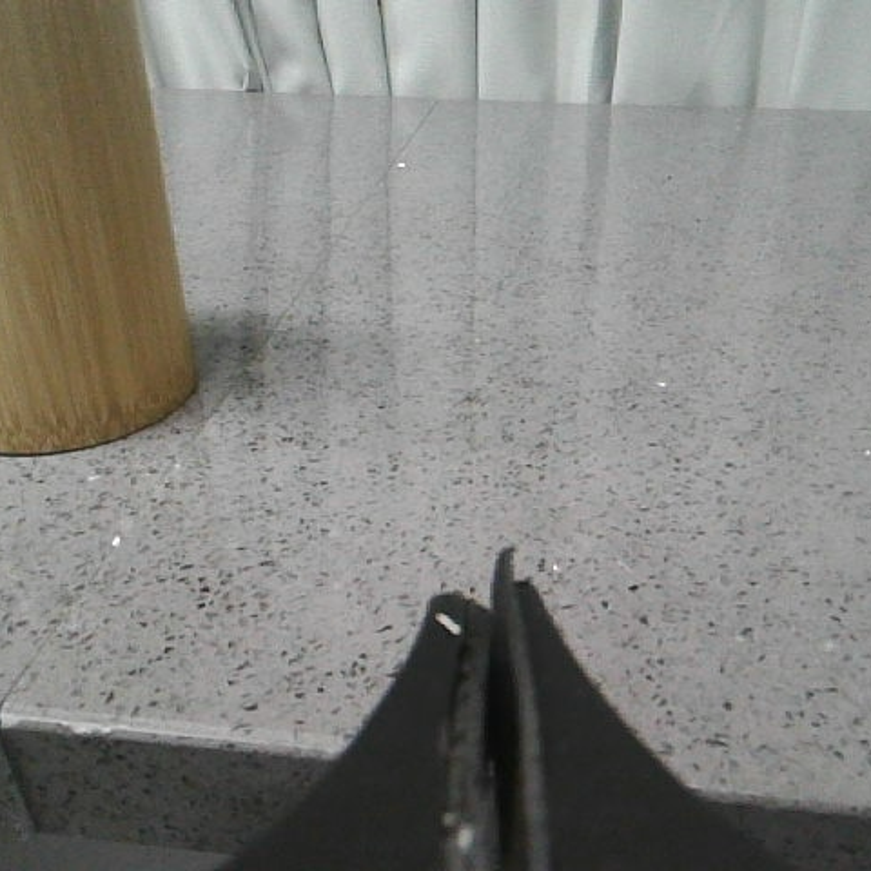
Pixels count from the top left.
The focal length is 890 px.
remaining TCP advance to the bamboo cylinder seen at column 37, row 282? roughly 14.4 cm
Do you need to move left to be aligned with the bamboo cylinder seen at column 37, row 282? yes
